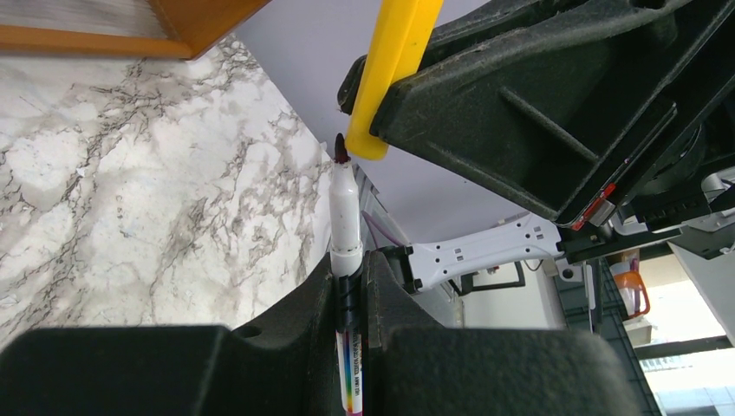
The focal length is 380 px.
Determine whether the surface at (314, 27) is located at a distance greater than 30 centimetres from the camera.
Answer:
yep
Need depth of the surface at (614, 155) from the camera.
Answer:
~12.0 centimetres
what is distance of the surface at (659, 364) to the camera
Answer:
~226.8 centimetres
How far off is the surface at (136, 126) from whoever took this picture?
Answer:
~39.8 centimetres
